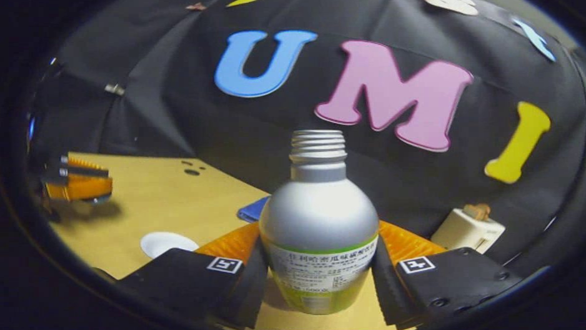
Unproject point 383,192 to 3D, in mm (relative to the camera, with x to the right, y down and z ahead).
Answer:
(244, 91, 498)

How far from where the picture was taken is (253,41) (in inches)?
18.75

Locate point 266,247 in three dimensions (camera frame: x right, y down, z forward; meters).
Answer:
(-0.015, 0.050, 0.098)

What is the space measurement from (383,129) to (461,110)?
0.729ft

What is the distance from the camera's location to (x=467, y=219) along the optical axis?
1.205 feet

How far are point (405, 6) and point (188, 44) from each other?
0.683 m

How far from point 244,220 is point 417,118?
49.8 centimetres

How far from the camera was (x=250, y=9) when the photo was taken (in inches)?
17.90

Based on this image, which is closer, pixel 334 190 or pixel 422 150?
pixel 334 190

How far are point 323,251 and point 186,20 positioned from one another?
713 millimetres

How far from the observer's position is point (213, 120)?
22.16 inches

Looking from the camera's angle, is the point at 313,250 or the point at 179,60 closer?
the point at 313,250

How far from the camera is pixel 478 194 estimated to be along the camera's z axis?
36.8 centimetres

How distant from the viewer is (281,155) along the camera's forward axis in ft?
2.013

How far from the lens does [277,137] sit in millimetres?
588

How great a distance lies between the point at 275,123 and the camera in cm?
56.5

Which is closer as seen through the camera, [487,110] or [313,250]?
[313,250]
